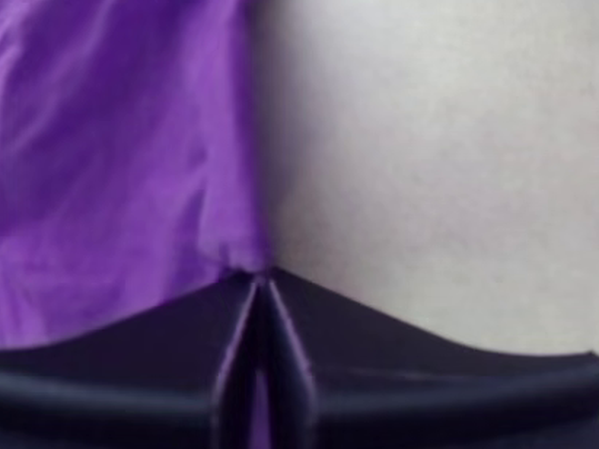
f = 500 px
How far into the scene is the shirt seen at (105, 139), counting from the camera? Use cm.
~13.2 cm.

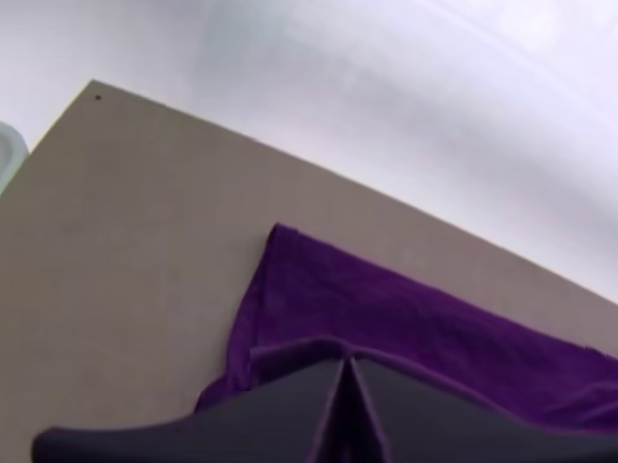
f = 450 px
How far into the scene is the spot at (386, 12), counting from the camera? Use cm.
~42.1 cm.

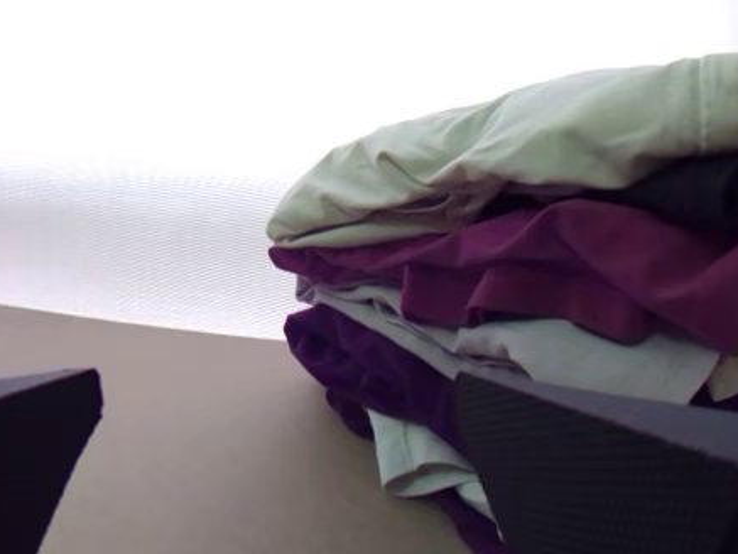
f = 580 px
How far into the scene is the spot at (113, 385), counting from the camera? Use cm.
~43.5 cm.

